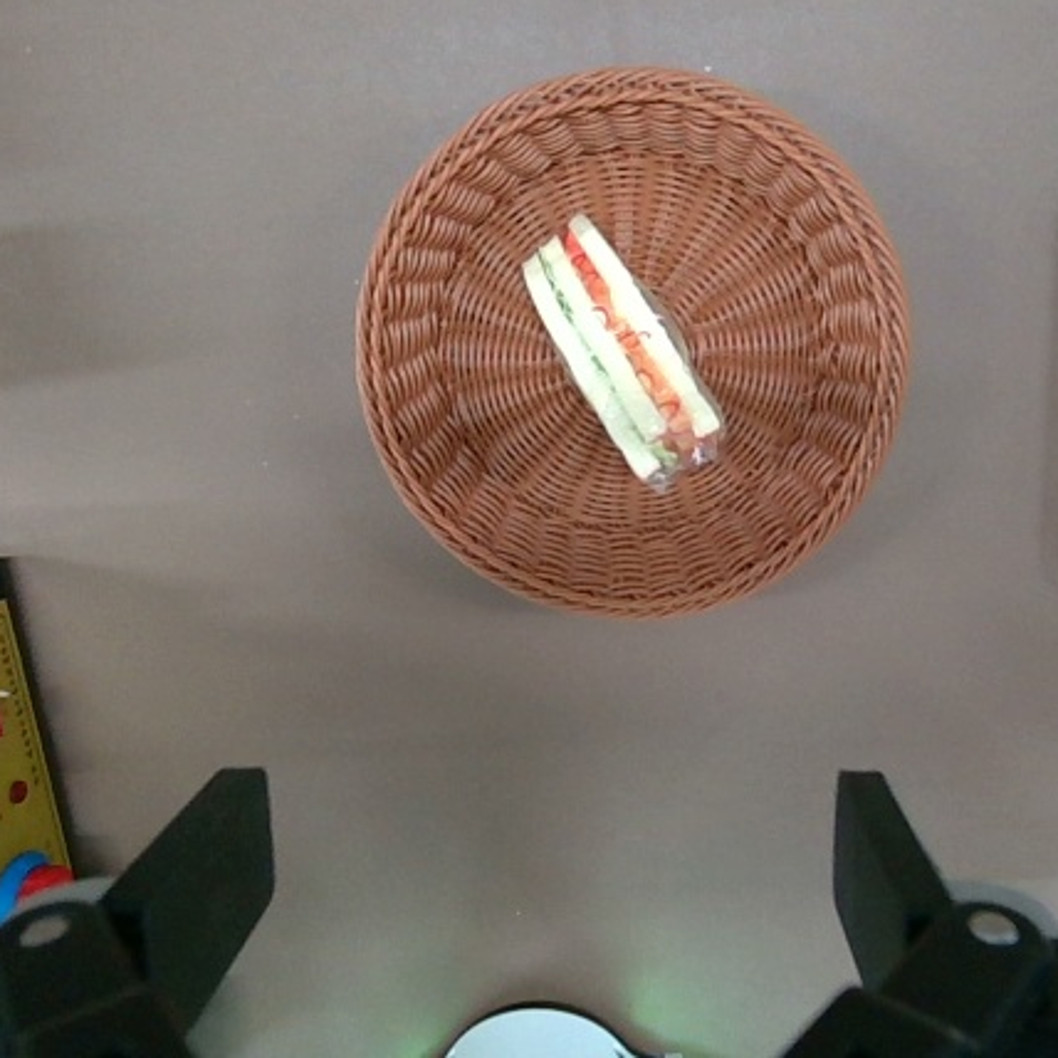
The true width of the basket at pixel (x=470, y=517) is 29.2 cm.
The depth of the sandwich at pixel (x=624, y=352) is 46.9 cm.
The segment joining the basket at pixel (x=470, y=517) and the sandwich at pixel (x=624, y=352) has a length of 14.4 cm.
